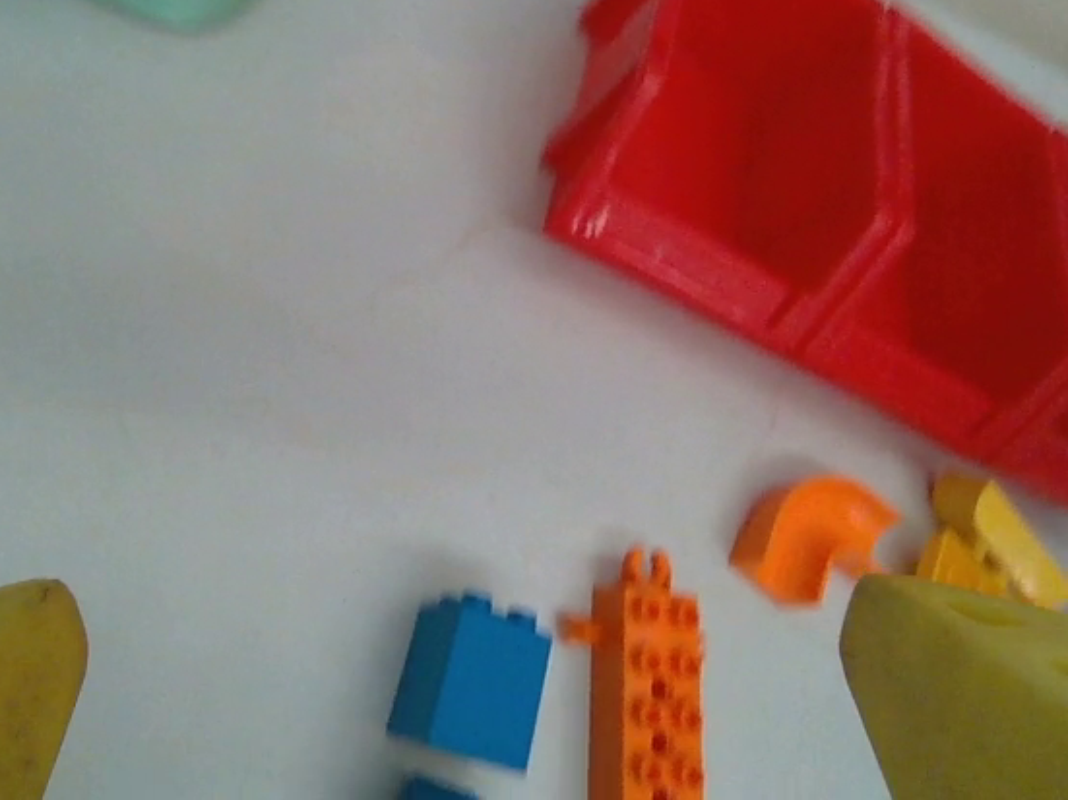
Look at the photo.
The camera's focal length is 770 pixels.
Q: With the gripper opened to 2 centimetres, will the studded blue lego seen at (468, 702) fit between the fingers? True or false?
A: false
